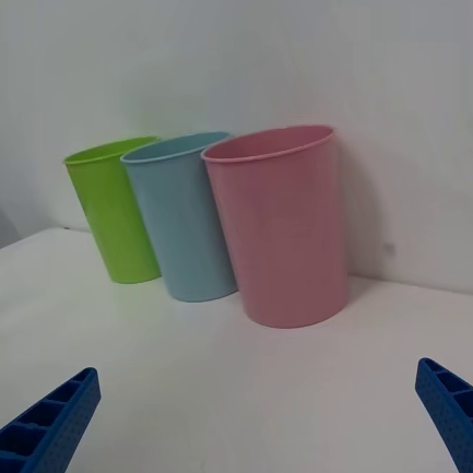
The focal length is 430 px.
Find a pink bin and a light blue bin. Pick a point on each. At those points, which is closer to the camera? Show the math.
Pink bin: pixel (284, 229), depth ≈ 47.9 cm
Light blue bin: pixel (188, 217), depth ≈ 58.1 cm
Comparison: 47.9 < 58.1
Closer to the camera: pink bin
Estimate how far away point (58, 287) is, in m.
0.785
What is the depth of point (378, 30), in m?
0.470
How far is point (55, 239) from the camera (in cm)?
105.6
